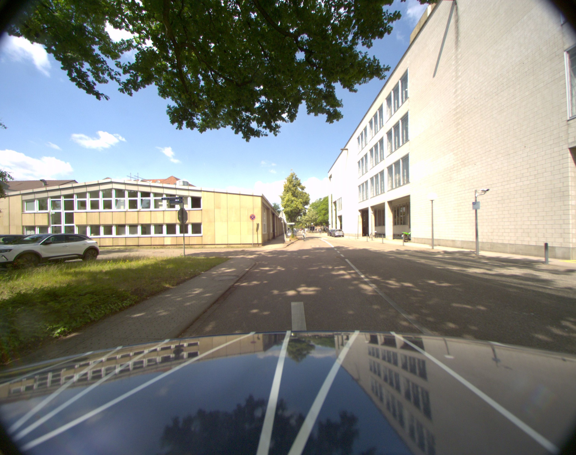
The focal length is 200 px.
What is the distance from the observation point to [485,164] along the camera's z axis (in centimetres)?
1223

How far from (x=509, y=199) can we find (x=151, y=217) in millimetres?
26273

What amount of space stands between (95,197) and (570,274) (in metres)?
33.8

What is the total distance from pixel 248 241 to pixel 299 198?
16.2m

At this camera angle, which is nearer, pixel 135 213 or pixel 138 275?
pixel 138 275

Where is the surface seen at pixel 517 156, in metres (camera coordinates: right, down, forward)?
(11.80, -3.79, 10.45)

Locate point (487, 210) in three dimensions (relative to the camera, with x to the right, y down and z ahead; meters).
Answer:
(11.88, -1.14, 12.12)

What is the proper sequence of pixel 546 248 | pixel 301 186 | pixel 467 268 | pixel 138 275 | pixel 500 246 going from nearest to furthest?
1. pixel 138 275
2. pixel 467 268
3. pixel 546 248
4. pixel 500 246
5. pixel 301 186

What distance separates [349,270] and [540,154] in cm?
1085

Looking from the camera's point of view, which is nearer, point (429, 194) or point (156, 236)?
point (429, 194)

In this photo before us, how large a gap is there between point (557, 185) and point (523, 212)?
1.71 metres

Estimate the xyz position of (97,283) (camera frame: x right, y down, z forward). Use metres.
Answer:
(-5.33, 1.48, 5.63)

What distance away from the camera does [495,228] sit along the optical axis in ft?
38.3

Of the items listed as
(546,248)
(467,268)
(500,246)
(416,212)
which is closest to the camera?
(467,268)

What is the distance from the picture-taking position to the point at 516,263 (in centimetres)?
897

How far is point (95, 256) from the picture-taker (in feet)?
35.5

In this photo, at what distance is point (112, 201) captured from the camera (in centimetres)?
2322

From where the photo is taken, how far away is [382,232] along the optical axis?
3219 cm

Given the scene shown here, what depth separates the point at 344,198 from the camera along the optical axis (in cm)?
4527

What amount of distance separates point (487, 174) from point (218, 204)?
19.8 meters

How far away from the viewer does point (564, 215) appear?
871cm

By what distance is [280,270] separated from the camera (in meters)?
8.34

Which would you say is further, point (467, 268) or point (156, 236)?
point (156, 236)
